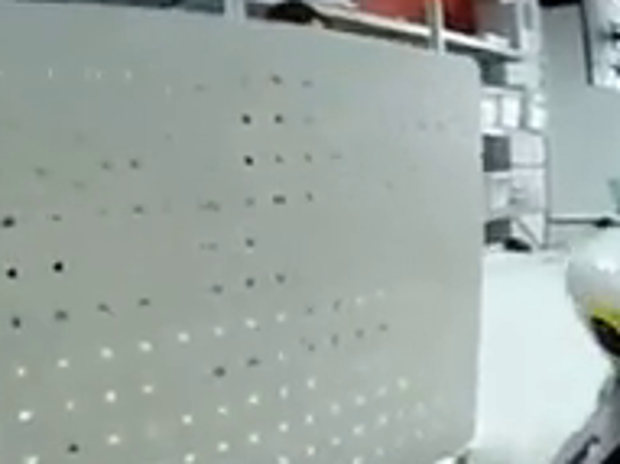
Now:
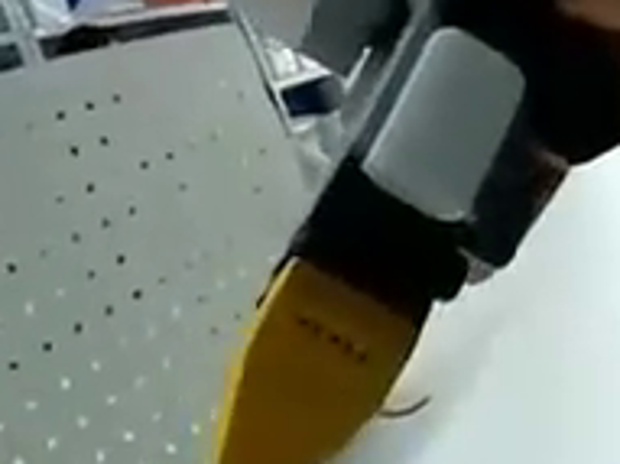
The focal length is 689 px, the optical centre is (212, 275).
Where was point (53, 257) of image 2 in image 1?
[207, 212]
